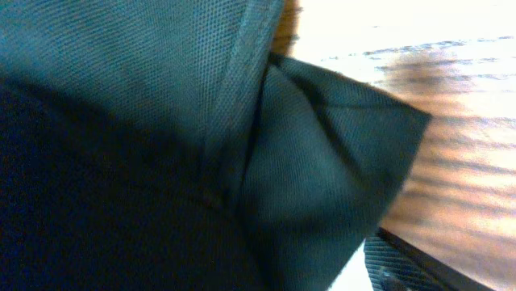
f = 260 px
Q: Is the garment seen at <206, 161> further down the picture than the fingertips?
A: No.
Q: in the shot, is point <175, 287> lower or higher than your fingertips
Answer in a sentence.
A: In the shot, point <175, 287> appears lower than the fingertips.
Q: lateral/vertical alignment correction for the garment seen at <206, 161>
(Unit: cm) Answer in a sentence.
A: Jog 2.0 centimeters left and 2.1 centimeters up.
